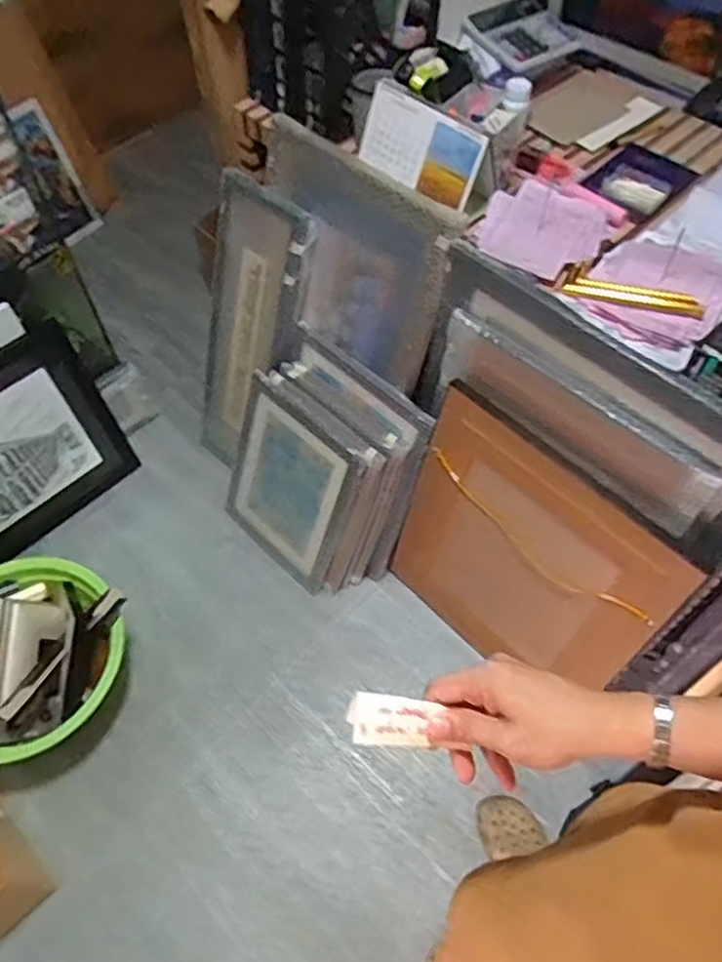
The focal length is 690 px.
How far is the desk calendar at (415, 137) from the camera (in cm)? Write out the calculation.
Endpoints: (367, 114), (476, 177)
Physical size ≈ 20.4 cm
Apparent size = sqrt((476 - 367)^2 + (177 - 114)^2) = 126 px
Distance = focal length * physical size / apparent size = 690 * 20.4 / 126 = 111.7 cm
